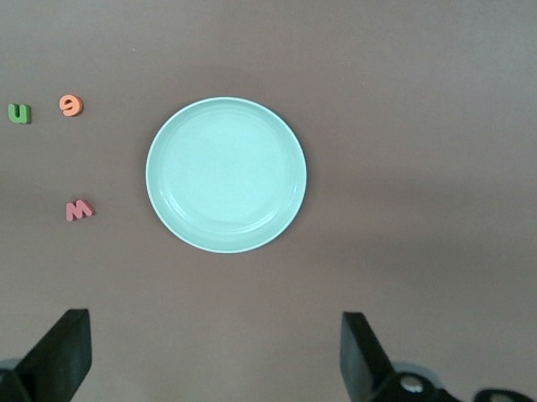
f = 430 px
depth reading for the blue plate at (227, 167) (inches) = 21.5
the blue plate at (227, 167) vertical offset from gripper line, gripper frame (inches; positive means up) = 0.5
